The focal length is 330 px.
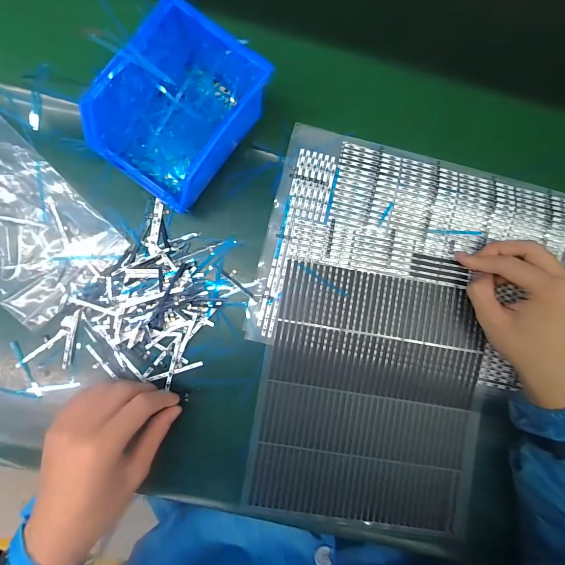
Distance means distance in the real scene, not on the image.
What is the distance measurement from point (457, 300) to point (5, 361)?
0.454m

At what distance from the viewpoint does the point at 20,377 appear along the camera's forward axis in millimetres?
323

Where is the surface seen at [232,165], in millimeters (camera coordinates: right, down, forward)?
(-51, -120, 338)

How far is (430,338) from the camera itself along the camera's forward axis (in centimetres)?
33.8

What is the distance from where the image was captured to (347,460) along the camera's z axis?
341 millimetres

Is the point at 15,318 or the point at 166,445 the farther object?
the point at 166,445

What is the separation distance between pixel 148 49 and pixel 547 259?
1.262 feet

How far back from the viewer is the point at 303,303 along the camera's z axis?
13.16 inches

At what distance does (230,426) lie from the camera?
355mm

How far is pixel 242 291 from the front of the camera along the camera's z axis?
1.103 ft

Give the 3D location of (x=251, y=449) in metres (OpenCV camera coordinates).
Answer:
(-0.031, 0.169, 0.334)

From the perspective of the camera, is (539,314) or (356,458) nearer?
(539,314)

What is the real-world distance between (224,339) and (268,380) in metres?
0.062

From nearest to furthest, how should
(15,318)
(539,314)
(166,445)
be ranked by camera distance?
(539,314) → (15,318) → (166,445)

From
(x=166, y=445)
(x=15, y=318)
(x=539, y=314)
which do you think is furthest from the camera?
(x=166, y=445)

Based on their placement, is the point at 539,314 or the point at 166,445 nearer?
the point at 539,314

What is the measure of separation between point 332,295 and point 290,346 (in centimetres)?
6.7

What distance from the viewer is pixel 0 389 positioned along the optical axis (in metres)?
0.323

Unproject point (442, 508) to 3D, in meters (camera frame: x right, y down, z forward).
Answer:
(0.165, 0.234, 0.342)

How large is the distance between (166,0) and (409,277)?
32.4cm

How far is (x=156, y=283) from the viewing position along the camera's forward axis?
1.055ft

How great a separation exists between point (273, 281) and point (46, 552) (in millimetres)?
269

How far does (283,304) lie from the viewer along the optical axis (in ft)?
1.096
